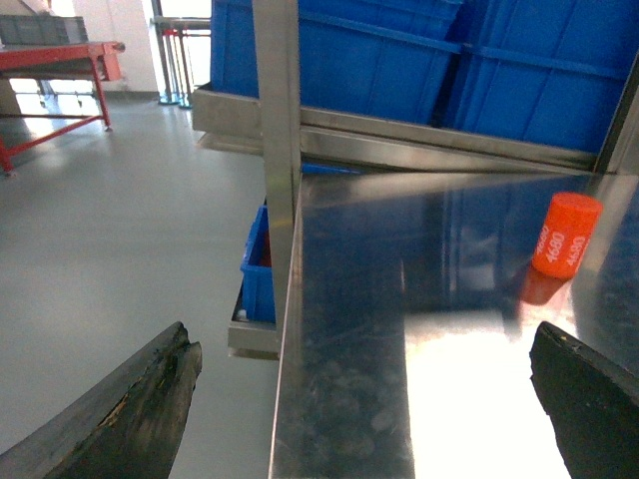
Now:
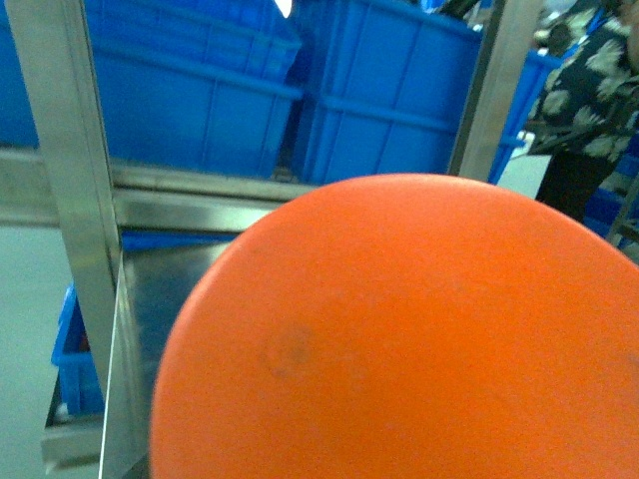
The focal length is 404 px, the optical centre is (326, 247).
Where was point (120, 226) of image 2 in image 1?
[302, 154]
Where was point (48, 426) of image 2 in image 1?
[233, 320]
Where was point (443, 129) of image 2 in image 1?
[609, 76]
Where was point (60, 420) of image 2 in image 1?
[240, 320]
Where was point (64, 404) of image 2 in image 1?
[243, 310]
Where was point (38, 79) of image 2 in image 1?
[262, 36]
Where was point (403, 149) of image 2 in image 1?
[561, 98]
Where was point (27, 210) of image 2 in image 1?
[241, 140]
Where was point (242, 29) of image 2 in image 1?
out of view
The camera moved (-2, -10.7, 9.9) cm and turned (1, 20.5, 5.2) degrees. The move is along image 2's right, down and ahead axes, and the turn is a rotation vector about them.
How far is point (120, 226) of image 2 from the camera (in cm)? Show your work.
Match in image 1: (302, 154)
Lens distortion: small
With the camera's turn undone = (302, 154) rotated by (-1, -20.5, -5.2) degrees = (138, 163)
Parallax in y = 163 - 226 = -63 px
Pixels from centre = 163 - 247 = -84 px
Depth = (focal length * move down - pixels from centre * move ahead) / parallax = (404 * (-10.7) - (-84) * 9.9) / (-63) = (-4322.8 - (-831.6)) / (-63) = -3491.2 / (-63) = 55.4 cm
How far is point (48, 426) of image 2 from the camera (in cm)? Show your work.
Match in image 1: (233, 320)
Lens distortion: small
With the camera's turn undone = (233, 320) rotated by (-1, -20.5, -5.2) degrees = (68, 357)
Parallax in y = 357 - 426 = -69 px
Pixels from centre = 357 - 247 = 110 px
Depth = (focal length * move down - pixels from centre * move ahead) / parallax = (404 * (-10.7) - 110 * 9.9) / (-69) = (-4322.8 - 1089) / (-69) = -5411.8 / (-69) = 78.4 cm
